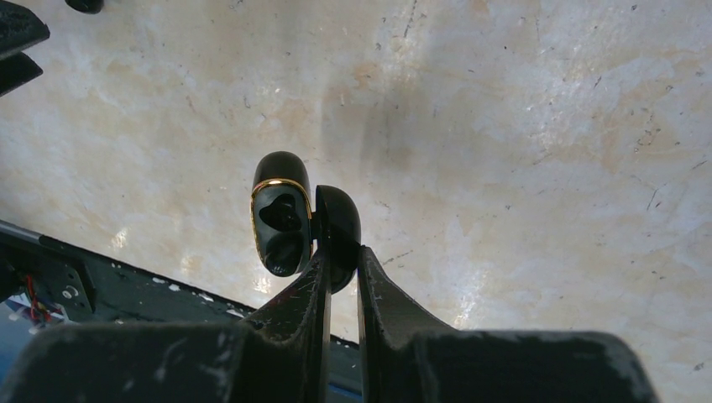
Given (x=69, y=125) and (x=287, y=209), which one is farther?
(x=69, y=125)

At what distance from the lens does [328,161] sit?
0.705ft

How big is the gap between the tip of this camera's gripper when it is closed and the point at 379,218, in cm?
8.0

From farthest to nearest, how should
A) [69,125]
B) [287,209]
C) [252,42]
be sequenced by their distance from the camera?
[69,125] > [252,42] > [287,209]

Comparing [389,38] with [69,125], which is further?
[69,125]

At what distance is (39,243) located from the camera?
342 millimetres

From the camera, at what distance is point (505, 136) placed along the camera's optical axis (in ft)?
0.590

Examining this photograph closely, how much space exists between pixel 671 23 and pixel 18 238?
502mm

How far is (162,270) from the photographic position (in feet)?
1.038

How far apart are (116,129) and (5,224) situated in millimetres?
211

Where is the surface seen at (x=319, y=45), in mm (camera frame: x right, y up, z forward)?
(-18, 79, 181)

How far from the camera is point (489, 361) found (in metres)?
0.032

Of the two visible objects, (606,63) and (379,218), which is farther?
(379,218)

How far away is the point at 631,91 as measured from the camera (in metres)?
0.156

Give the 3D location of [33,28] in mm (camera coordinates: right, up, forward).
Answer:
(-137, 74, 153)

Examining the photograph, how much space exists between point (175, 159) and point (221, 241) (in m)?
0.069

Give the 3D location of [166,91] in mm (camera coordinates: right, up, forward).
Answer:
(-115, 69, 219)

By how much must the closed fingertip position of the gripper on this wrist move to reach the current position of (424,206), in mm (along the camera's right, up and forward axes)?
(44, 19, 64)

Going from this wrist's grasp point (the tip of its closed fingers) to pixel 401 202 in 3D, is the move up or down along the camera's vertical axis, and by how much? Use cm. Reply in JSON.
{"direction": "up", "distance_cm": 2.1}

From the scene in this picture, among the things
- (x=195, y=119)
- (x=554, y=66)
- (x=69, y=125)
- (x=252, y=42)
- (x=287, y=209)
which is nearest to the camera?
(x=287, y=209)

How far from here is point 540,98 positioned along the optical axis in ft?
0.548

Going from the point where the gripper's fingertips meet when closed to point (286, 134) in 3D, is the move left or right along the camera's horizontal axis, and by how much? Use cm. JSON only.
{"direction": "left", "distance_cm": 3.7}

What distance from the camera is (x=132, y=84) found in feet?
0.734

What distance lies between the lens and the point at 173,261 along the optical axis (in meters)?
0.304

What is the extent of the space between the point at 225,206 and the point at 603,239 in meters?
0.234

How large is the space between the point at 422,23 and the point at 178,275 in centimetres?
27.9

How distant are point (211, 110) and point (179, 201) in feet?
0.278
